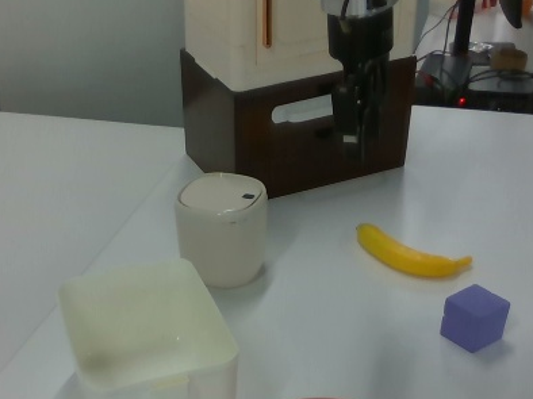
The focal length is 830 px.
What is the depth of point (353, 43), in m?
0.946
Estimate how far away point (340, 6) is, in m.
0.921
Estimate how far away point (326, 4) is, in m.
0.936
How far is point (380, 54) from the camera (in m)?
0.956
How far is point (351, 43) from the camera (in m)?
0.947
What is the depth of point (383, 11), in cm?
94.0
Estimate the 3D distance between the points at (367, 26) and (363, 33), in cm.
0.9
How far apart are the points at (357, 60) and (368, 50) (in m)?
0.016
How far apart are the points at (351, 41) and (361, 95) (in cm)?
7.2
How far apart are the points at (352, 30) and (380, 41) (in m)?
0.035
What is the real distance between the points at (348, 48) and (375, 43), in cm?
3.0
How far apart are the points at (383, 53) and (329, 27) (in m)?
0.070
